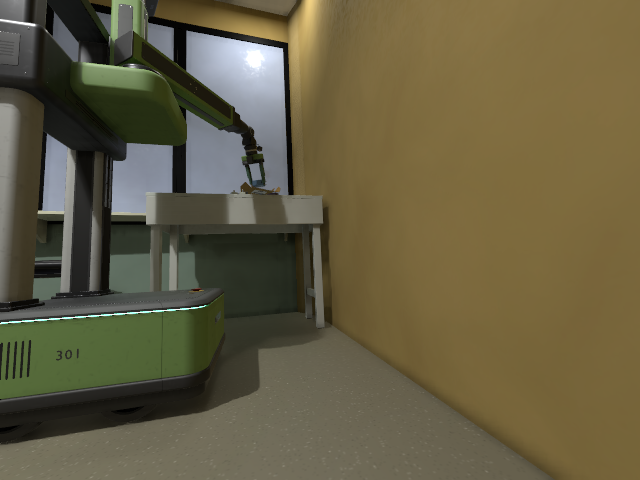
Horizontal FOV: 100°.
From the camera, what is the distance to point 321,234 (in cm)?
172.8

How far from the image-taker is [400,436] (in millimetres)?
520

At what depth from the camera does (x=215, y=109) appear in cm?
115.3

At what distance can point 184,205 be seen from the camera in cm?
135.2

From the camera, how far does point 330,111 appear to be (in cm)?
148.1

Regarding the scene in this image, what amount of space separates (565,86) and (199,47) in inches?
98.06

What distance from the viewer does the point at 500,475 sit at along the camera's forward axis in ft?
1.362

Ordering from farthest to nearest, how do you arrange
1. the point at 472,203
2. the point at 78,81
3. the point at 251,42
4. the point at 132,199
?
the point at 251,42
the point at 132,199
the point at 78,81
the point at 472,203

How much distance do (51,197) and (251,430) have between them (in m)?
2.035

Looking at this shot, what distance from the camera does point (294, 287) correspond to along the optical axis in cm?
208.2

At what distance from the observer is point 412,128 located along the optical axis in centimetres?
73.7

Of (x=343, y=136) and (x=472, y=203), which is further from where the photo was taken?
(x=343, y=136)

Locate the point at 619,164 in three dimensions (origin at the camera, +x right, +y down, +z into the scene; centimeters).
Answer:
(36.3, -9.1, 32.5)

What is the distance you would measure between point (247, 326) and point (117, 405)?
1022 millimetres

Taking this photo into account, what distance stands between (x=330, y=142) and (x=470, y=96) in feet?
3.333

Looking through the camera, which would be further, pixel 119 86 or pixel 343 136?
pixel 343 136

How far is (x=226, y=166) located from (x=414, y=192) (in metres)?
1.685

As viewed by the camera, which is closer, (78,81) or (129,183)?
(78,81)

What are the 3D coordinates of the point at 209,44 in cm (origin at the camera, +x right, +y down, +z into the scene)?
(-87.0, -153.9, 211.0)

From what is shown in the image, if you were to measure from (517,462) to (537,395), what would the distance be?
121 millimetres

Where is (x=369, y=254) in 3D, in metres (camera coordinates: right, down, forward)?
(0.189, 0.055, 1.025)

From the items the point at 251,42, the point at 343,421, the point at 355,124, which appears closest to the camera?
the point at 343,421

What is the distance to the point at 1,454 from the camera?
0.523 meters
